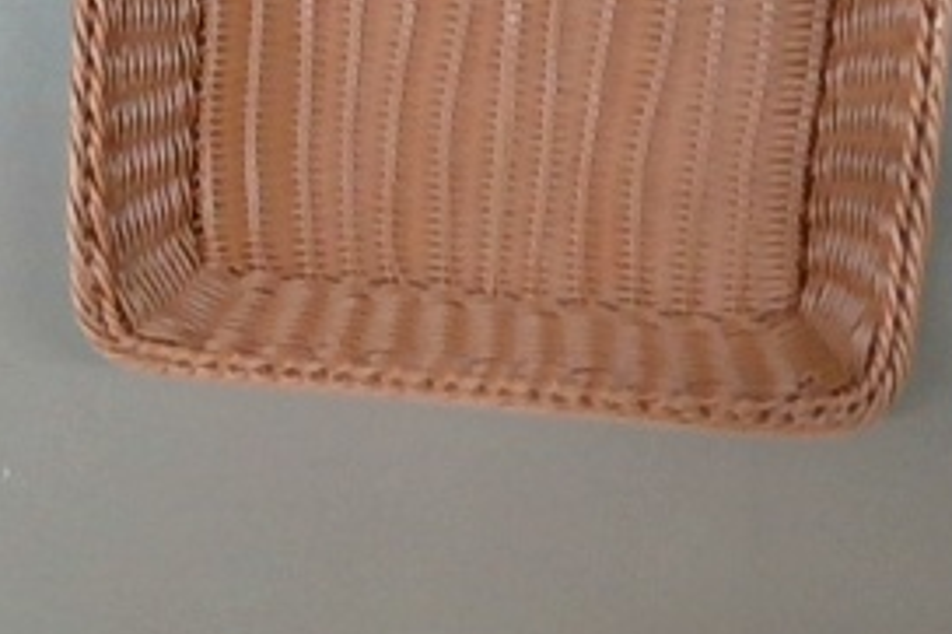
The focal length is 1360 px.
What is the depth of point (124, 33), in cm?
55.7
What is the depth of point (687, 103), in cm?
59.2
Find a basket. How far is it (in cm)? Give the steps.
Location: (488, 92)
Edges: (75, 59), (937, 132)
Apparent size = √((937 − 75)² + (132 − 59)²) = 865 px
True size ≈ 34.3 cm
Distance = focal length × true size / apparent size = 1360 × 34.3 / 865 = 53.9 cm
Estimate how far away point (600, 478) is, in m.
0.625
